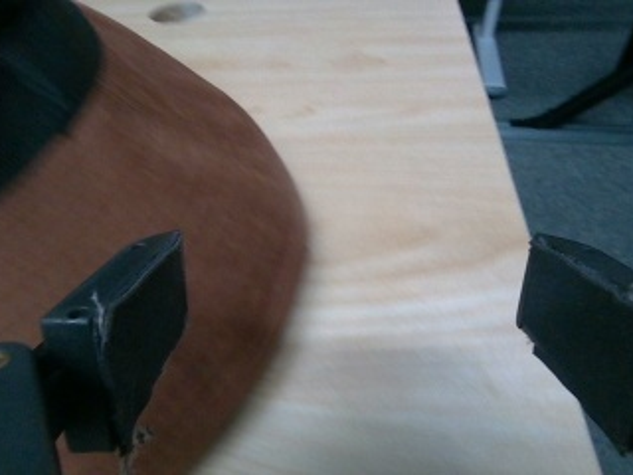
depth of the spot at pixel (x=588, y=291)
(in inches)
Approximately 3.0 in.
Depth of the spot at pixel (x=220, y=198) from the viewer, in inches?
6.5 in or so.
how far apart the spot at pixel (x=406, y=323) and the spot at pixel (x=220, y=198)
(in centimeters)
Best guess: 8.7 cm.
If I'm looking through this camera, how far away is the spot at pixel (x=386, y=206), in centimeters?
It's about 21.0 cm away.
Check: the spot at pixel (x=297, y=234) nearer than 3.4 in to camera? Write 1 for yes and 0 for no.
0
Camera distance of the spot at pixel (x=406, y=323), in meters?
0.167 m or so.
